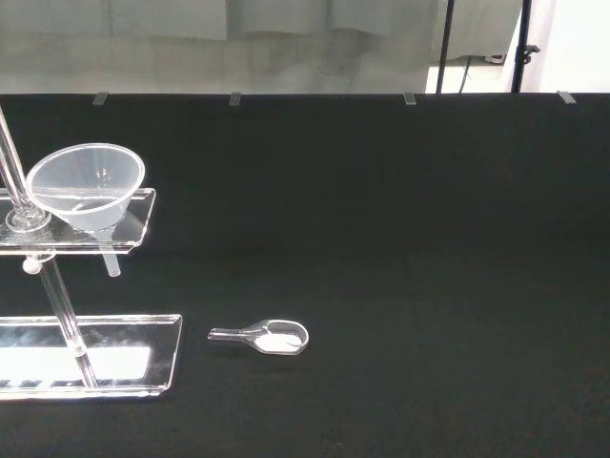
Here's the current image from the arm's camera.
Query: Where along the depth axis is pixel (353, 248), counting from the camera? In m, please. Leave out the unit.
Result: 0.738
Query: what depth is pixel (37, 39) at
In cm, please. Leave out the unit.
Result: 131.7
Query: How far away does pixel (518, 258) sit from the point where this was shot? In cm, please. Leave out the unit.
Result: 73.3
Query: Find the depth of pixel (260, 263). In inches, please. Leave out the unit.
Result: 28.0
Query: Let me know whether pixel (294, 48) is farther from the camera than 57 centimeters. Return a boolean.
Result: True
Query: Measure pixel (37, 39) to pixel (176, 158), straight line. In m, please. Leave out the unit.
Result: 0.676
